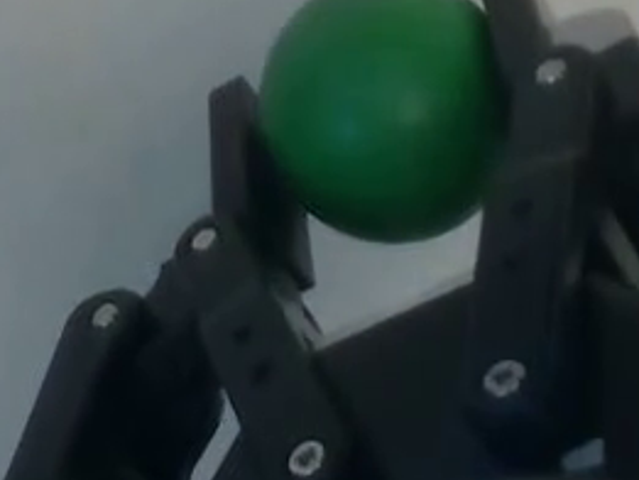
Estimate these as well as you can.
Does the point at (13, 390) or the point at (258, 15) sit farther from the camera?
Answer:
point at (13, 390)
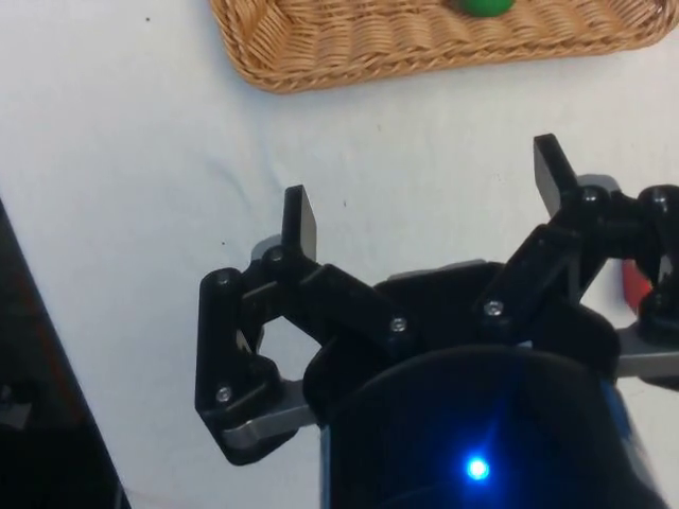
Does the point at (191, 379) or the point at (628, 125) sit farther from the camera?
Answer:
point at (191, 379)
